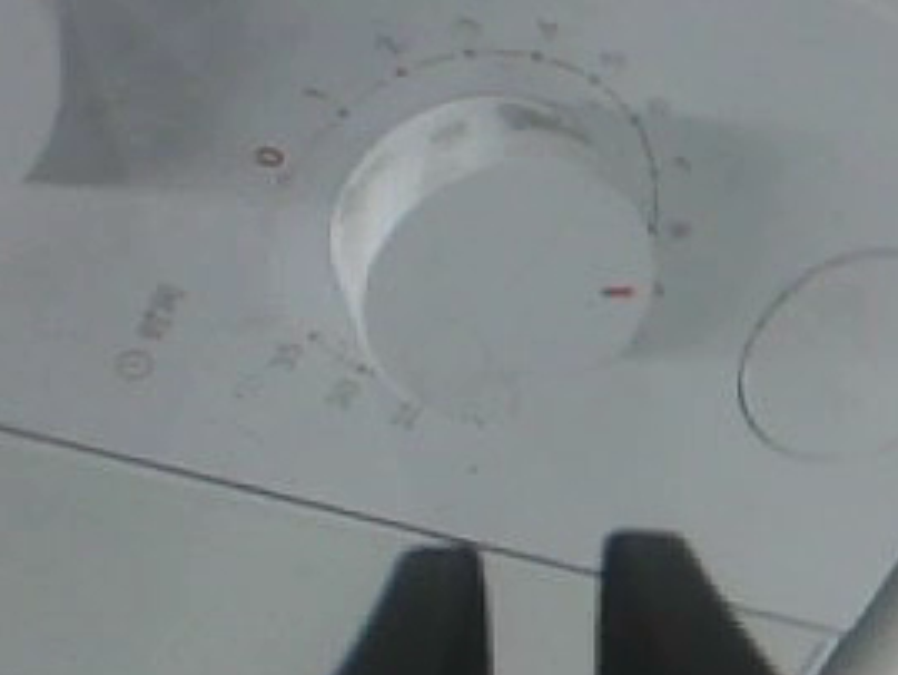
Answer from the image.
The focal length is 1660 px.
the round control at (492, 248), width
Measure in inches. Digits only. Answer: 1.4
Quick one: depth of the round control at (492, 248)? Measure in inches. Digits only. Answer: 7.7
